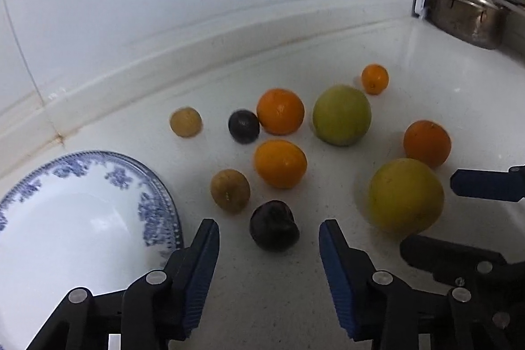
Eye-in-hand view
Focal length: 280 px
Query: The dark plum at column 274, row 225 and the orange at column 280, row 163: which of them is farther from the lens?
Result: The orange.
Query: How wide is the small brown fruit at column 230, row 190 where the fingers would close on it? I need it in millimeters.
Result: Around 28 millimeters.
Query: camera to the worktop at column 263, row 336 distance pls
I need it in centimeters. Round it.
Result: Around 12 centimeters.
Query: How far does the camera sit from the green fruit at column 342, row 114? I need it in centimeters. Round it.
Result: Around 20 centimeters.
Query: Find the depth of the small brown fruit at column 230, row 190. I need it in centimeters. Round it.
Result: Around 17 centimeters.
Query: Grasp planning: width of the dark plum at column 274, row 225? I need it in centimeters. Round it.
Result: Around 3 centimeters.
